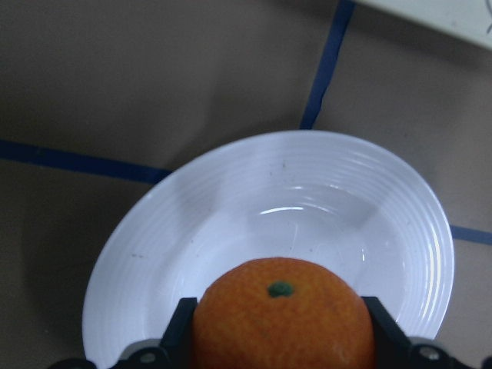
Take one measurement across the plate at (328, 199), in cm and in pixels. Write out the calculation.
Real size ~ 19.7 cm
Edges: (98, 258), (448, 226)
Apparent size = sqrt((448 - 98)**2 + (258 - 226)**2) = 351 px
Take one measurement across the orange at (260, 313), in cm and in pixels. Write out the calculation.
Real size ~ 6.5 cm
Edges: (194, 313), (368, 313)
Apparent size = 368 - 194 = 174 px
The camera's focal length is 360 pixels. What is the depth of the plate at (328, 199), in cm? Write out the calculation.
Distance from the camera = focal length * real size / apparent size = 360 * 19.7 / 351 = 20.2 cm
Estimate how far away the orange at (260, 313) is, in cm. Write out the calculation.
Distance from the camera = focal length * real size / apparent size = 360 * 6.5 / 174 = 13.4 cm
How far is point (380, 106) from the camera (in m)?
0.22
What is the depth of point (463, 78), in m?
0.23
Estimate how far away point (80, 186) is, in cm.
19.4
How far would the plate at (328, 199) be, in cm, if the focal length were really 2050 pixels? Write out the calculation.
Distance from the camera = focal length * real size / apparent size = 2050 * 19.7 / 351 = 115.1 cm
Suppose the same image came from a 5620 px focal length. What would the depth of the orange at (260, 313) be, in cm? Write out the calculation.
Distance from the camera = focal length * real size / apparent size = 5620 * 6.5 / 174 = 209.9 cm
